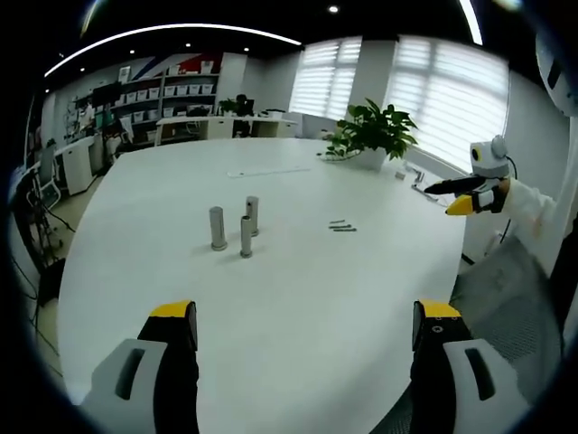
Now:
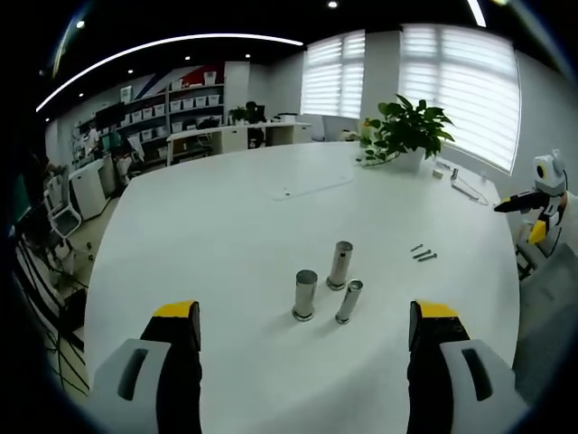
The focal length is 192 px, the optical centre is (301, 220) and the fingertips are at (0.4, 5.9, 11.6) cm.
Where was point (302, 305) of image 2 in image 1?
[217, 239]
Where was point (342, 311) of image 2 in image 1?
[243, 245]
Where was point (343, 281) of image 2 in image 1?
[256, 229]
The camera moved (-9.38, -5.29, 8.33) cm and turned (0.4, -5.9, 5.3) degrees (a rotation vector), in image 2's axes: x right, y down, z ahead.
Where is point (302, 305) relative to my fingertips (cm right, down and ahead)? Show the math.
Match in image 1: (217, 239)
Lens distortion: too large to triangulate
Estimated depth: about 18.2 cm
Right of the camera: about 0.1 cm
Down from the camera: about 8.6 cm
From the fingertips = (right, down, depth) - fingertips = (0.1, 8.6, 18.2) - (0.4, 5.9, 11.6) = (-0.3, 2.7, 6.6) cm
Between the fingers? no
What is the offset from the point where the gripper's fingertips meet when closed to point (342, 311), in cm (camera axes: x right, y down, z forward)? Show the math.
Match in image 1: (243, 245)
Lens distortion: too large to triangulate
Estimated depth: about 18.3 cm
Right of the camera: about 4.4 cm
Down from the camera: about 9.5 cm
From the fingertips = (right, down, depth) - fingertips = (4.4, 9.5, 18.3) - (0.4, 5.9, 11.6) = (4.0, 3.6, 6.7) cm
Between the fingers? no
